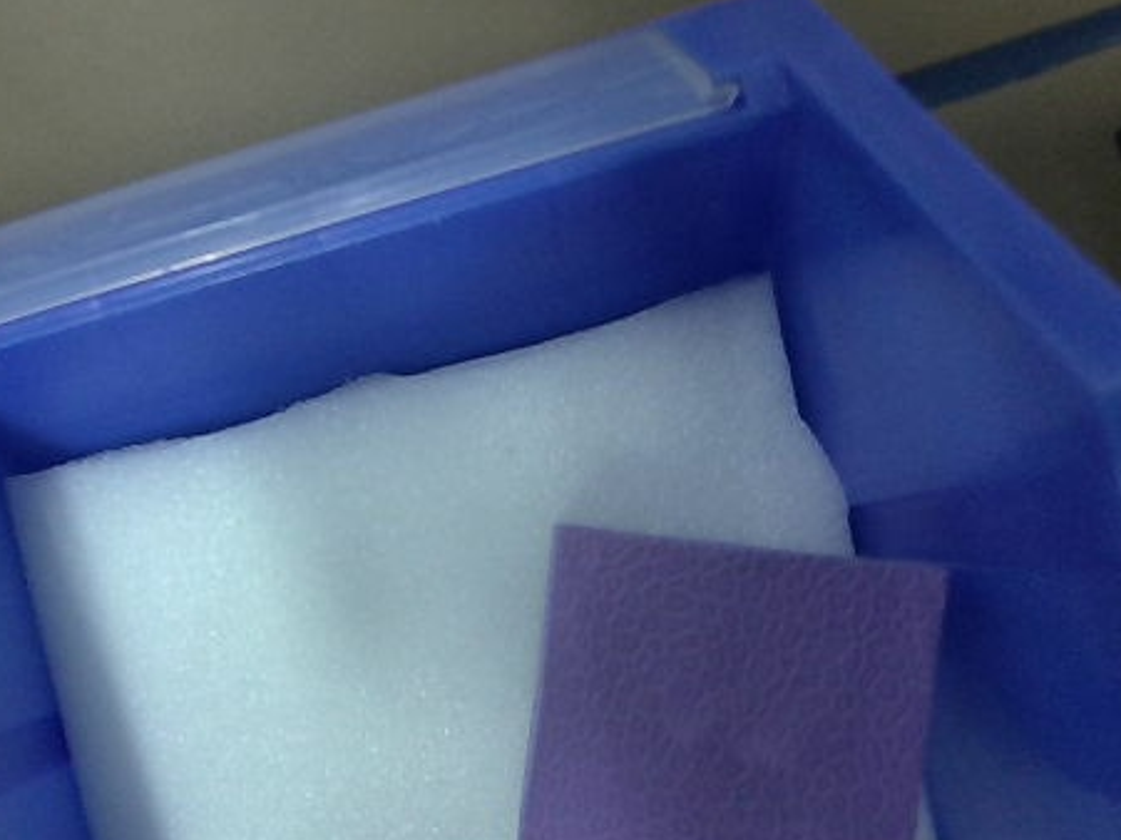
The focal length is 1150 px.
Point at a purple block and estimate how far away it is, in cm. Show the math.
Pixel: (734, 716)
Edges: (537, 708), (922, 754)
Size in the image = sqrt((922 - 537)^2 + (754 - 708)^2) = 388 px
Real size ≈ 5.9 cm
Depth = focal length * real size / size in the image = 1150 * 5.9 / 388 = 17.5 cm
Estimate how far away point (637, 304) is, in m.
0.245
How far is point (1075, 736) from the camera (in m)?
0.160
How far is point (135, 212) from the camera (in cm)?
23.1
